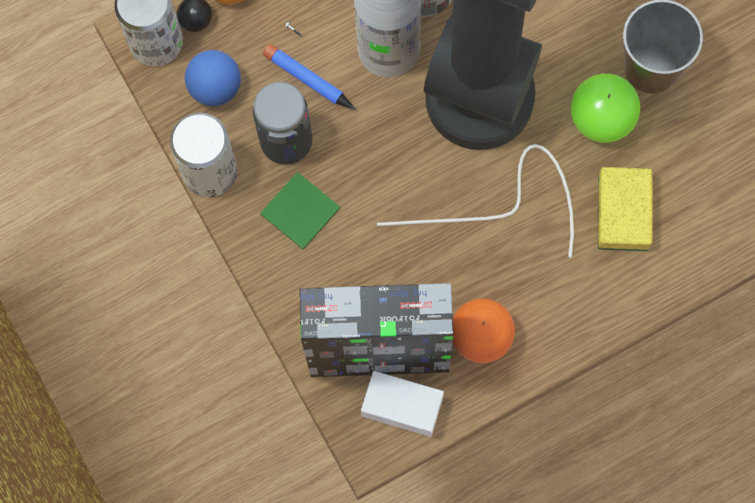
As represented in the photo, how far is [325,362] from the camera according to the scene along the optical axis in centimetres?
203.8

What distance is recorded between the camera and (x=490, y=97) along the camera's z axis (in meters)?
2.062

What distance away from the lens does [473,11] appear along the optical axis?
1.847 m

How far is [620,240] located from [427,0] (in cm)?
36.7

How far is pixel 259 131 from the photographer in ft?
6.890

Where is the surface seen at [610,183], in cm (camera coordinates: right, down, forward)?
(27.2, -7.9, 213.6)

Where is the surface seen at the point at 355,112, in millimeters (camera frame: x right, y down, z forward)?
(-26, -167, 2200)

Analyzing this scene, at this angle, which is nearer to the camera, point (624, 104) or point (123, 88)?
point (624, 104)

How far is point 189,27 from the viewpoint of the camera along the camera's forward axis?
7.220ft

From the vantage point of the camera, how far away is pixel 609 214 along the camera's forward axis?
212.7cm

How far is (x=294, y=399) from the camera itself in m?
2.887

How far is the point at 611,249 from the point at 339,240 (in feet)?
1.049

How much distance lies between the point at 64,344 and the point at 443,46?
1.101 m

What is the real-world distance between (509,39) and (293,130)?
29.3 cm

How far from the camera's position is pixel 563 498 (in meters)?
2.840

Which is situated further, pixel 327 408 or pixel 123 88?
pixel 123 88
